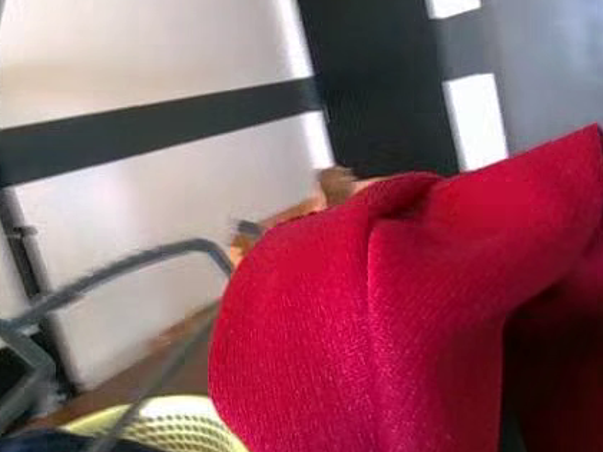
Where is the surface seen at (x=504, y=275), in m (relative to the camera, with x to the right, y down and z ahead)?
(0.024, 0.006, 0.069)

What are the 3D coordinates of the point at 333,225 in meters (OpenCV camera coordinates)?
(0.004, 0.000, 0.075)

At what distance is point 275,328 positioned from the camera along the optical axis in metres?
0.069

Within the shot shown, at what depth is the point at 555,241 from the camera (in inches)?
2.95

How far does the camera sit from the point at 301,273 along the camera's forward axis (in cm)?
7.2

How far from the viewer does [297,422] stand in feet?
0.211

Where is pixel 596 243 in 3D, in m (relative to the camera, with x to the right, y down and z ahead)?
(0.045, 0.003, 0.087)

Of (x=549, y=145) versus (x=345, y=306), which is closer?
(x=345, y=306)

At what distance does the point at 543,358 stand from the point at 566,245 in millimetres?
23

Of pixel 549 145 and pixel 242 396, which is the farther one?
pixel 549 145

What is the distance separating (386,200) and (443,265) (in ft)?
0.046

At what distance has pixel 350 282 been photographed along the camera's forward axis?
0.067 m

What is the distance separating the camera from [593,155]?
85mm

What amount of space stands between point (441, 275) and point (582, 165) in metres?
0.034

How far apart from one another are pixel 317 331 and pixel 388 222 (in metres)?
0.018

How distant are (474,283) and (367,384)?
1.7 cm

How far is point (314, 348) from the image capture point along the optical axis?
6.6cm

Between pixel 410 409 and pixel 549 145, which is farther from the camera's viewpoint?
pixel 549 145

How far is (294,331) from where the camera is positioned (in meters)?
0.068

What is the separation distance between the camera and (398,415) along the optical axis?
61 mm

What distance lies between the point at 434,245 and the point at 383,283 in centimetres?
1.1
